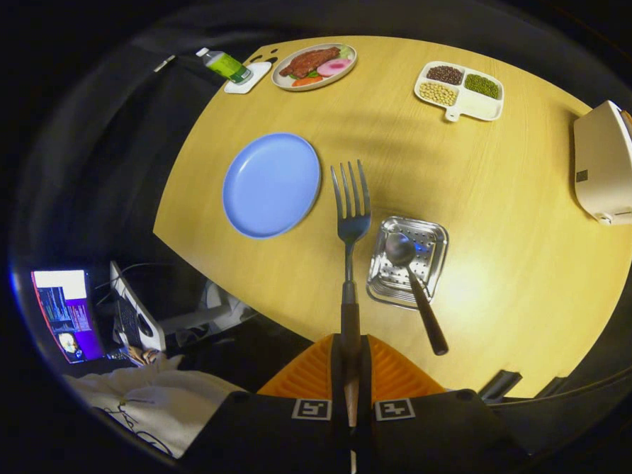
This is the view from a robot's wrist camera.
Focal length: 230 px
[request] So how far away from us is the point at x=453, y=257 in this picture (meters)? Number only.
[reply] 0.273
[request] Locate the bare blue plate and estimate the distance from the camera (meters). If it isn't there, say "N/A".
[reply] x=271, y=183, 0.401 m
[request] what depth is the wooden table located at x=518, y=217 at
Give it in meters. Number only. If it isn't there, say "N/A".
[reply] 0.233
